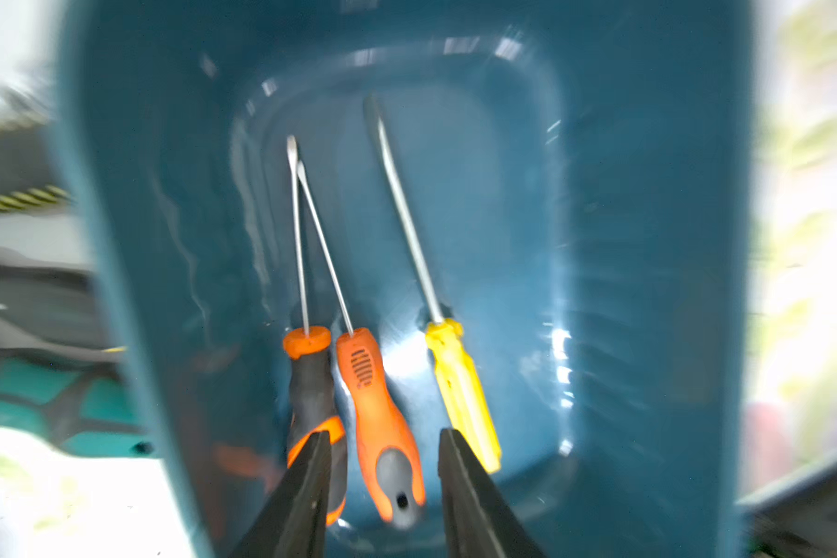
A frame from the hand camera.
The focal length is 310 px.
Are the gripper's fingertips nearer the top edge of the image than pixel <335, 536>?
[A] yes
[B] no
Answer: A
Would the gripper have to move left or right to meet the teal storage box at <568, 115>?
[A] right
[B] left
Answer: A
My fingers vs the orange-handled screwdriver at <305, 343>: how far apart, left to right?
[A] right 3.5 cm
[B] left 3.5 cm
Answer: B
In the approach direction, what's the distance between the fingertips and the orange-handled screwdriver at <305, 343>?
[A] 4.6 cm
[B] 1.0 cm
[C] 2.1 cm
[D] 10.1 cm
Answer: A
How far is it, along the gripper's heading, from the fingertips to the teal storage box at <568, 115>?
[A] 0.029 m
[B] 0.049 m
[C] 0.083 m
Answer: C
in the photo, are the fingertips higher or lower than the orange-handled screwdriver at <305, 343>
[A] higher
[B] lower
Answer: B
